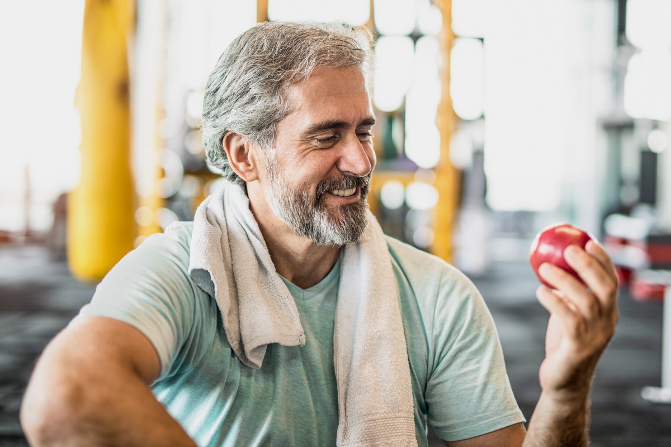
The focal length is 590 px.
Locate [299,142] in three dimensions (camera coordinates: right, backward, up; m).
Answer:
(-0.08, -1.27, 0.17)

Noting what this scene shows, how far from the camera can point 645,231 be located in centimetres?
704

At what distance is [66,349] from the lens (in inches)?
33.3

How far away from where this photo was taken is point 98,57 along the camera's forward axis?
4.97 meters

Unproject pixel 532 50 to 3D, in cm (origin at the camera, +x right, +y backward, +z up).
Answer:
(339, -1015, 298)

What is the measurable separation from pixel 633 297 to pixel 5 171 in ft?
32.3

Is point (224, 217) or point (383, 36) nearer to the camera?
point (224, 217)

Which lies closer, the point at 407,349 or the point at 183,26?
the point at 407,349

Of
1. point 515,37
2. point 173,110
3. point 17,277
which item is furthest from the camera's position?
point 515,37

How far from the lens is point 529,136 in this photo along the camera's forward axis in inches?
409

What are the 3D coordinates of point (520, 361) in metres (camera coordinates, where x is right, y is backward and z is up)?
(1.25, -3.97, -0.93)

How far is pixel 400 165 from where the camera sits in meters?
5.53

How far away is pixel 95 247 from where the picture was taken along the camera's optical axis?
16.5 ft

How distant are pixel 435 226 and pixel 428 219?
315 cm

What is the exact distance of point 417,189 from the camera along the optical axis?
9.23 metres

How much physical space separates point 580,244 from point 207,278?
66 cm

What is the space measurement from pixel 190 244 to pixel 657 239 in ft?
23.2

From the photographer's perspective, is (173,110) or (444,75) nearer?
(444,75)

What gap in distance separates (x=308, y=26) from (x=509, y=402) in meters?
0.89

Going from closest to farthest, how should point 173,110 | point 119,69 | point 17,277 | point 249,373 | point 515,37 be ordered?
1. point 249,373
2. point 119,69
3. point 17,277
4. point 173,110
5. point 515,37

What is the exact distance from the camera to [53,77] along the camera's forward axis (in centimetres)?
905

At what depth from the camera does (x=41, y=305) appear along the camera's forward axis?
5113mm

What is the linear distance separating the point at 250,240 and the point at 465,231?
7.24 meters
